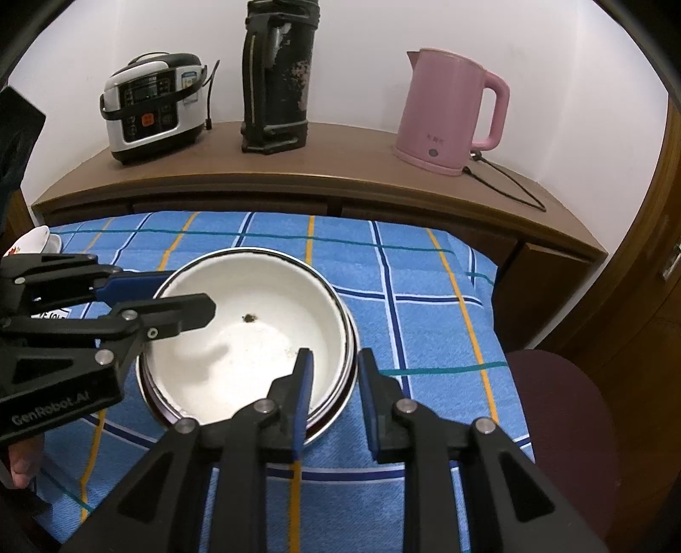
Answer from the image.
Q1. Distance of the black flask seen at column 276, row 81 from camera < 0.2 m?
A1. No.

Q2. what depth is the wooden counter seen at column 323, row 170 at
Use m.
A2. 0.327 m.

Q3. Give me the range from the camera to the pink kettle seen at column 446, row 111. Use m.
A3. 0.323 m.

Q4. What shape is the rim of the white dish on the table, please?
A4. The rim of the dish is round.

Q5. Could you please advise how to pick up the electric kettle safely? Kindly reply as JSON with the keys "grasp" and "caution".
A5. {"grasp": "Hold it firmly by its side handle and keep it upright.", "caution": "Mind the power cord and move slowly in case there is hot water inside."}

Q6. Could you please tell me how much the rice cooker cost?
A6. I'm sorry, but I can't tell the rice cooker's price from this photo.

